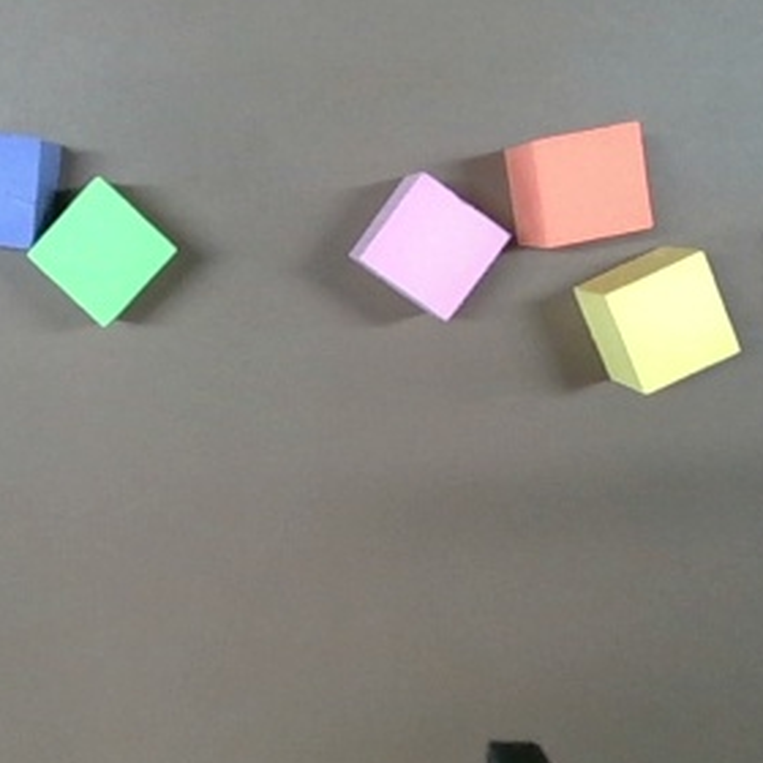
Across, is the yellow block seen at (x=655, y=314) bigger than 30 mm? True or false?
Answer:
True
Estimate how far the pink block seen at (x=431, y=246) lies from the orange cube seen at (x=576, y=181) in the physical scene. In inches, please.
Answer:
Approximately 3.4 in
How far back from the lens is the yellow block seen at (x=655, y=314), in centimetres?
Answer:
Approximately 59.6 cm
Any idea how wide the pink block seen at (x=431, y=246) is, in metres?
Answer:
Approximately 0.066 m
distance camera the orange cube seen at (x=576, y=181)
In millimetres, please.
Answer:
Approximately 584 mm
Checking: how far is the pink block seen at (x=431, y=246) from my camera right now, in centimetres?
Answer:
Approximately 59.1 cm
